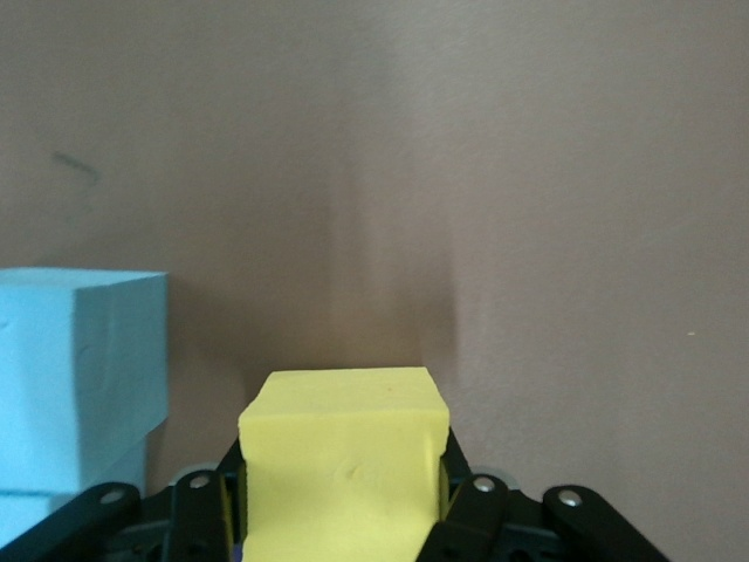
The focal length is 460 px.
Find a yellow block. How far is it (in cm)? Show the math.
Pixel: (344, 445)
Edges: (247, 464), (438, 464)
Apparent size = 438 - 247 = 191 px
Real size ≈ 5.3 cm
Distance from the camera = focal length × real size / apparent size = 460 × 5.3 / 191 = 12.8 cm
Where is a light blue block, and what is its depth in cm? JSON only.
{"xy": [82, 333], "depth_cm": 13.1}
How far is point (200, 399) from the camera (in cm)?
18.8
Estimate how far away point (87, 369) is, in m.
0.134
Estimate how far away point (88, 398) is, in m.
0.135
